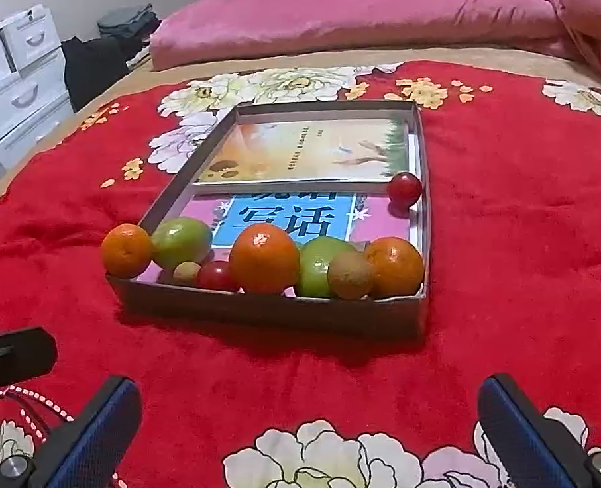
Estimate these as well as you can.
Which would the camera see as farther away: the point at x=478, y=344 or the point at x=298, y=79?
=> The farther one is the point at x=298, y=79.
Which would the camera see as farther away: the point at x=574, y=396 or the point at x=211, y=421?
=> The farther one is the point at x=211, y=421.
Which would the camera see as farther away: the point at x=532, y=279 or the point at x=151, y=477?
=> The farther one is the point at x=532, y=279.
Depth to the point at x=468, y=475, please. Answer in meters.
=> Roughly 0.163 metres from the viewpoint.
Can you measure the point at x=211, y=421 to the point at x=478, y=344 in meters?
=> Roughly 0.166 metres in a straight line.
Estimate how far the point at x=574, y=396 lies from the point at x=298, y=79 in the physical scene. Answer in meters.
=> They're about 0.562 metres apart.
